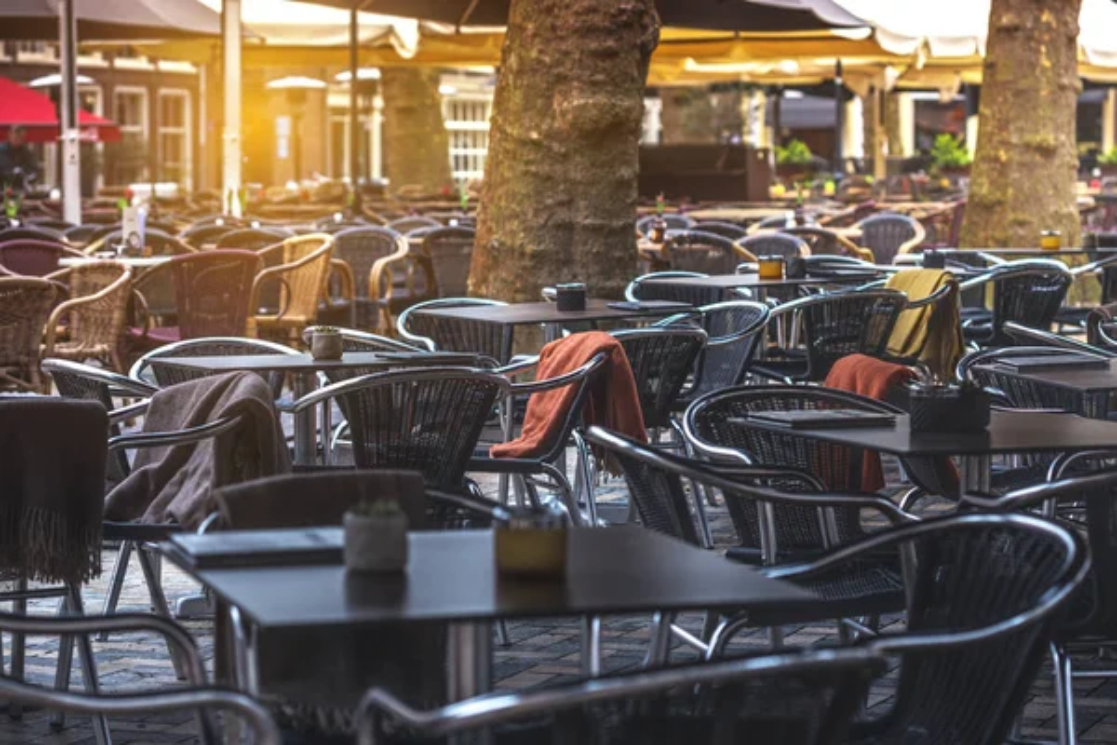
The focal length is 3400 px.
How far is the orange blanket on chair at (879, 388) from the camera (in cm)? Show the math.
Endpoints: (903, 364), (864, 491)
Real size: about 31.3 cm
Size in the image = sqrt((903 - 864)^2 + (491 - 364)^2) = 133 px
Depth = focal length * real size / size in the image = 3400 * 31.3 / 133 = 800.2 cm
